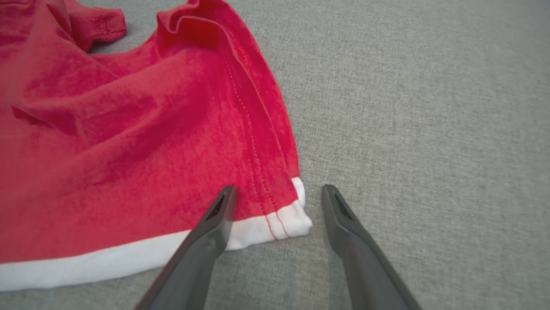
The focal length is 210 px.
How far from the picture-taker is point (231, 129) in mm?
113

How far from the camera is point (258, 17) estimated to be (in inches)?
6.34

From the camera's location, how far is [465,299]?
82 millimetres

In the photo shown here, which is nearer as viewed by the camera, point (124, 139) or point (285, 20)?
point (124, 139)

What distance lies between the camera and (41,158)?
10.7 cm

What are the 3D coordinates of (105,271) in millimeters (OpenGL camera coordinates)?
(-73, -42, -89)

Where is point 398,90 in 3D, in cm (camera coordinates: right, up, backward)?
(7.4, 5.0, -12.6)

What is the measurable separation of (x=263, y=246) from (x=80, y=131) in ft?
0.35

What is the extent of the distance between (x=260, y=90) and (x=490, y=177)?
0.415ft

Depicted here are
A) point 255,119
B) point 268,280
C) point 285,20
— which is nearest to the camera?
point 268,280

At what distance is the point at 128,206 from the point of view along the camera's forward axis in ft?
0.32

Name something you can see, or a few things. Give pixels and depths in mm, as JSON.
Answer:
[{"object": "shorts", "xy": [129, 151], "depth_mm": 101}]

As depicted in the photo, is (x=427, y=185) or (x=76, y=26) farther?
(x=76, y=26)

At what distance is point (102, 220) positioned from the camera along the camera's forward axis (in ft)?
0.31

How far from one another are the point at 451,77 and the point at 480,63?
3.1cm

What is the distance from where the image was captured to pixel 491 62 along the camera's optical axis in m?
0.14

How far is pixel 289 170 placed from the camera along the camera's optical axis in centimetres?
10.0

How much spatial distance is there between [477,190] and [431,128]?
0.04m
